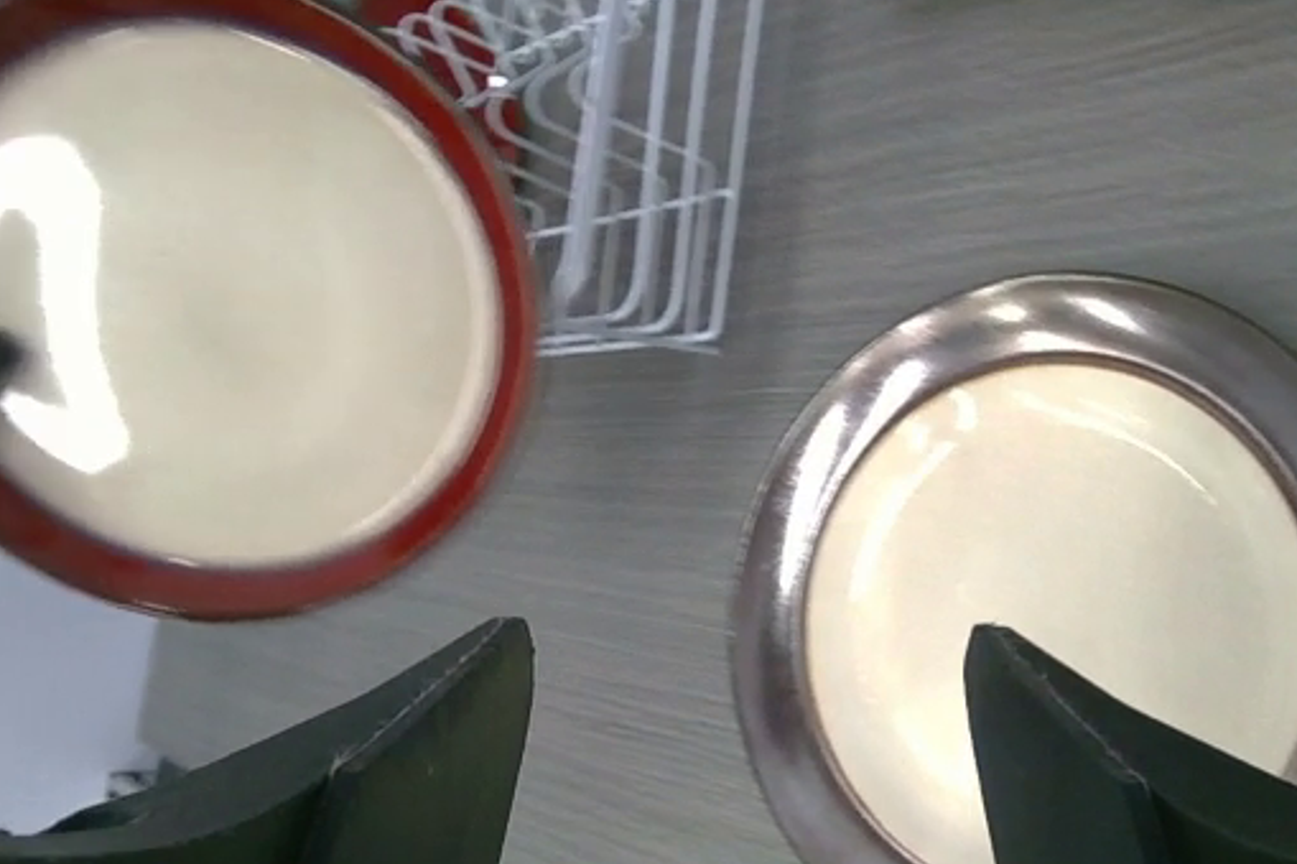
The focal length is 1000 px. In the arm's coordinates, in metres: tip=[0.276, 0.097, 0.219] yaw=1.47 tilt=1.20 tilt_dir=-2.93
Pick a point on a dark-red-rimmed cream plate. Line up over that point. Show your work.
Dark-red-rimmed cream plate: pixel (245, 245)
Going straight down, the gripper lands at: (1156, 684)
Error right in the picture ≈ -0.216 m
Error up in the picture ≈ 0.137 m
Picture right, in the arm's axes = (cos(yaw), sin(yaw)) = (cos(1.47), sin(1.47)) = (0.101, 0.995)
Picture up, in the arm's axes = (-sin(yaw), cos(yaw)) = (-0.995, 0.101)
Move = error right · picture right + error up · picture up = -0.216 · (0.101, 0.995) + 0.137 · (-0.995, 0.101) = (-0.158, -0.201) m
New position = tip + move = (0.276, 0.097) + (-0.158, -0.201) = (0.118, -0.104) m
Length of the move = √((-0.158)² + (-0.201)²) = 0.256 m
Lined up before moving (within 0.02 m)? 0.256 ≥ 0.02, so no
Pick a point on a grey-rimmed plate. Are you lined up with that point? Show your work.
Grey-rimmed plate: pixel (1170, 337)
Going straight down, the gripper lands at: (1156, 684)
Error right in the picture ≈ 0.019 m
Error up in the picture ≈ 0.096 m
Picture right, in the arm's axes = (cos(yaw), sin(yaw)) = (cos(1.47), sin(1.47)) = (0.101, 0.995)
Picture up, in the arm's axes = (-sin(yaw), cos(yaw)) = (-0.995, 0.101)
Move = error right · picture right + error up · picture up = 0.019 · (0.101, 0.995) + 0.096 · (-0.995, 0.101) = (-0.094, 0.029) m
New position = tip + move = (0.276, 0.097) + (-0.094, 0.029) = (0.182, 0.126) m
Length of the move = √((-0.094)² + 0.029²) = 0.098 m
Lined up (within 0.02 m)? 0.098 ≥ 0.02, so no
